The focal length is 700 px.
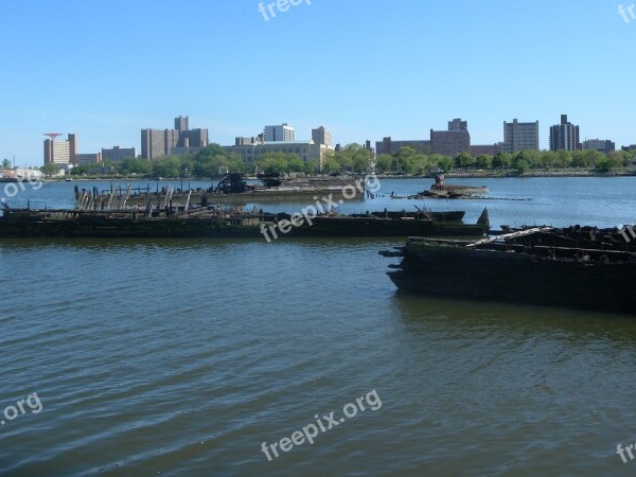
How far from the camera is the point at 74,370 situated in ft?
49.0

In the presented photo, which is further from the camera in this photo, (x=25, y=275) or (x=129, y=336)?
(x=25, y=275)

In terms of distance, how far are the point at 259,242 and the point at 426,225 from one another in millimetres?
10528

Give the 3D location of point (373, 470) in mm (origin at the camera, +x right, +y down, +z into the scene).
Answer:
(798, 3314, 9977)

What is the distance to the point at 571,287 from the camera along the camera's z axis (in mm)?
19362

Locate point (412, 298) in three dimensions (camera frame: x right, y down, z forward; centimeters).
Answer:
(298, 188, 2183)

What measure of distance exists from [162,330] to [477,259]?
9.36m

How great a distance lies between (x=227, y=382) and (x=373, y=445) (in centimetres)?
406

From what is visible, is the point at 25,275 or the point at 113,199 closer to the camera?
the point at 25,275

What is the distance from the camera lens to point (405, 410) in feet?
40.2

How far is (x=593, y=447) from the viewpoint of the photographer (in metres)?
10.5

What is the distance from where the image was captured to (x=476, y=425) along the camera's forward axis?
11.5 meters

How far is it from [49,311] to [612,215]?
53032 mm

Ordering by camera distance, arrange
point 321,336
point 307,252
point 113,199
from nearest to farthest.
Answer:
point 321,336
point 307,252
point 113,199

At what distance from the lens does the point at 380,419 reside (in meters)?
11.9

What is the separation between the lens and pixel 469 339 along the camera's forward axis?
55.2ft

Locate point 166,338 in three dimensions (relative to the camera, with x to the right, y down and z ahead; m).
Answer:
(-3.75, 2.49, 17.51)

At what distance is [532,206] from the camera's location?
77918mm

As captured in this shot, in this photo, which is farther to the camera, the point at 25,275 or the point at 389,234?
the point at 389,234

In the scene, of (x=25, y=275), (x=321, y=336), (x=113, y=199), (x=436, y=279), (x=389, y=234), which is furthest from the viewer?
(x=113, y=199)

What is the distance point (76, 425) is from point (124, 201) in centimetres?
4679

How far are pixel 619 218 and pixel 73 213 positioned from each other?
4309 centimetres

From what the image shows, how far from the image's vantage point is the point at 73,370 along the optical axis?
49.0 feet
